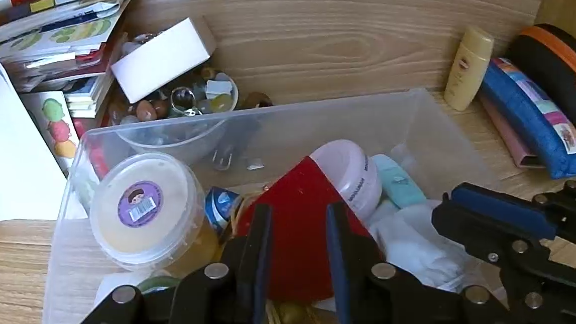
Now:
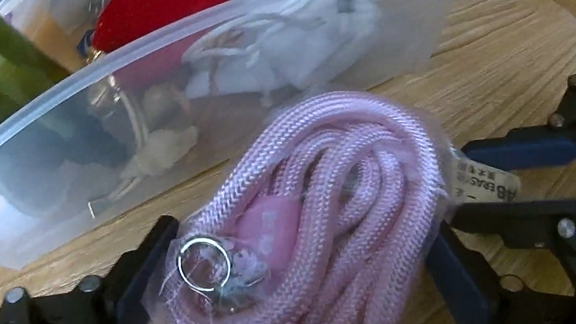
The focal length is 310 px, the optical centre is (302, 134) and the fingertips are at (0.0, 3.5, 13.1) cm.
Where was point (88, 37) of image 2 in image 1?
[217, 201]
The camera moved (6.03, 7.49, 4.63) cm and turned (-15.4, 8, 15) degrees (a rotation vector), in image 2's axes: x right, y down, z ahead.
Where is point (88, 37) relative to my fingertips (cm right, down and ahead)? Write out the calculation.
In image 1: (217, 201)
Lens distortion: too large to triangulate
Estimated depth ≈ 16.8 cm
Right of the camera ≈ -14.7 cm
Down from the camera ≈ -6.7 cm
From the fingertips = (right, down, depth) - fingertips = (-14.7, -6.7, 16.8) - (0.0, 3.5, 13.1) = (-14.7, -10.2, 3.7) cm
Between the fingers? no
